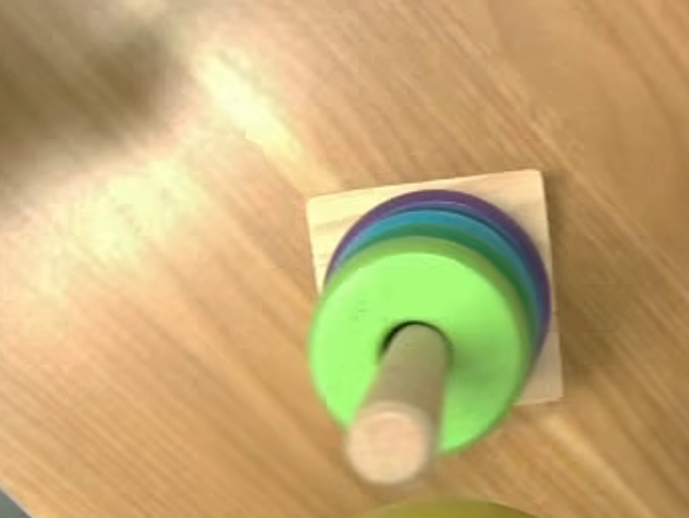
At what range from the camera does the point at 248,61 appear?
300mm

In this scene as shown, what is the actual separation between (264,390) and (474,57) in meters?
0.148

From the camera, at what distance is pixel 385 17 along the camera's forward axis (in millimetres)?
291

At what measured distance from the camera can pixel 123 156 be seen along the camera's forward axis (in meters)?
0.309

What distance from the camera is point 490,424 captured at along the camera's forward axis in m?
0.178

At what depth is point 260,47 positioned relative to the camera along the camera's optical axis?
0.980 ft

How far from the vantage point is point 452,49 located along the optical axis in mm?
289

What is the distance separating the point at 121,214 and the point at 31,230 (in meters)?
0.036

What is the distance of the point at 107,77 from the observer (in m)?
0.308

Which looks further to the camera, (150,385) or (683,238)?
(150,385)

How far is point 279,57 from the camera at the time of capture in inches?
11.73

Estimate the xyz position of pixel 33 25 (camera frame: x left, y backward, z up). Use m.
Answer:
(0.112, -0.310, 0.084)

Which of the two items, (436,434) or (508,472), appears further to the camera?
(508,472)

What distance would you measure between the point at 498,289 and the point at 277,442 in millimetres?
161

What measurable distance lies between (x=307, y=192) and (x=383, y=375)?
0.561ft

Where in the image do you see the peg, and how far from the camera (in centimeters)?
[399, 404], 11.6 centimeters

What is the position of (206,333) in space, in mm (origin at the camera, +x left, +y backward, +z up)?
(53, -310, -29)

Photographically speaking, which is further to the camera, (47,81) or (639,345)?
(47,81)

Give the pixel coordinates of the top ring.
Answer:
[347, 343]
